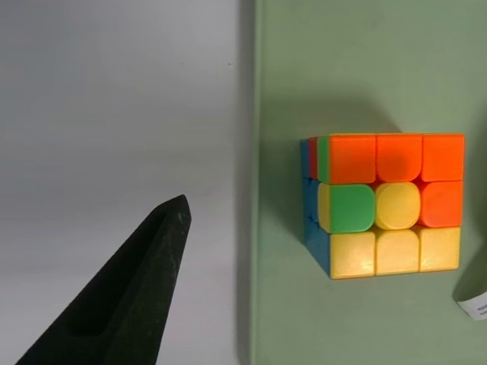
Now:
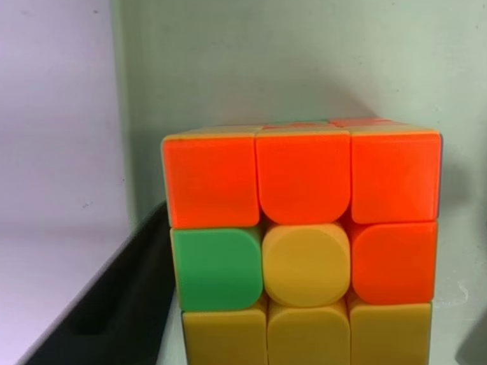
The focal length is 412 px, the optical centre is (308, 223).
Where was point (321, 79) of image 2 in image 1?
[369, 109]
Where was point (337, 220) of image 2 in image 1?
[413, 180]
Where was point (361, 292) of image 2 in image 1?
[425, 220]
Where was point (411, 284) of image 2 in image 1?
[450, 215]
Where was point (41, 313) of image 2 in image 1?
hidden
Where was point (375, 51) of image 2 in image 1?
[401, 93]
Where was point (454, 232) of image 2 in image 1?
hidden
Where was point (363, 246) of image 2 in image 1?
[426, 194]
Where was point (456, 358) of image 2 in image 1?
[452, 295]
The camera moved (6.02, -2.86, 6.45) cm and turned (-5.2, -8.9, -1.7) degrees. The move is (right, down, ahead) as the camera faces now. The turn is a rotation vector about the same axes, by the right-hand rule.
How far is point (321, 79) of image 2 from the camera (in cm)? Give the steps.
Same point in image 1: (369, 109)
Lens distortion: small
Corrected for the turn = (369, 109) rotated by (5.2, 8.9, 1.7) degrees = (444, 65)
Shift in x = 444 − 321 = 123 px
Pixels from centre = 444 − 308 = 136 px
Depth = (focal length × move right − pixels from centre × move ahead) ÷ shift = (412 × 6.02 − 136 × 6.45) ÷ 123 = (2480.24 − 877.2) ÷ 123 = 1603.04 ÷ 123 = 13.0 cm
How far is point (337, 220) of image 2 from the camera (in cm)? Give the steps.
Same point in image 1: (413, 180)
Lens distortion: small
Corrected for the turn = (413, 180) rotated by (5.2, 8.9, 1.7) degrees = (489, 143)
Shift in x = 489 − 337 = 152 px
Pixels from centre = 489 − 308 = 181 px
Depth = (focal length × move right − pixels from centre × move ahead) ÷ shift = (412 × 6.02 − 181 × 6.45) ÷ 152 = (2480.24 − 1167.45) ÷ 152 = 1312.79 ÷ 152 = 8.6 cm
